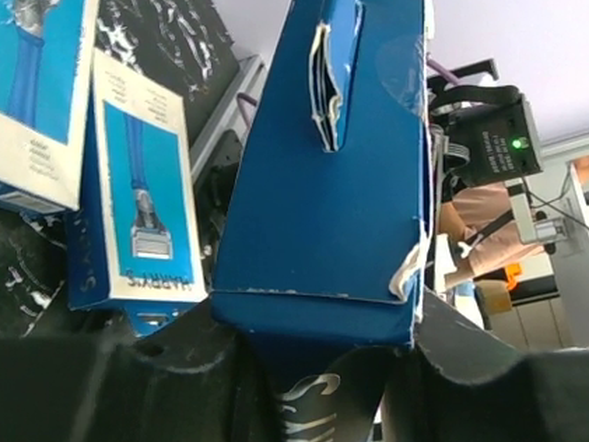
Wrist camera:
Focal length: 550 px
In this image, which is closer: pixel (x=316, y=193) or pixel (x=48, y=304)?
Pixel (x=316, y=193).
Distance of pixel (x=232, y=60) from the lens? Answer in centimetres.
I'd estimate 72.1 centimetres.
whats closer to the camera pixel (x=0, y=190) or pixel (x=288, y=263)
I'd say pixel (x=288, y=263).
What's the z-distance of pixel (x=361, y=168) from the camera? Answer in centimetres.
10.4 centimetres, roughly.
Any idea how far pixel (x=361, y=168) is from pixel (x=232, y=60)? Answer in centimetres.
65.7 centimetres
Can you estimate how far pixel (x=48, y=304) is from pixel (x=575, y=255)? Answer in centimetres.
The distance is about 91.6 centimetres.
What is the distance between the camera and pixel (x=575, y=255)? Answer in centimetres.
Its depth is about 97.7 centimetres.
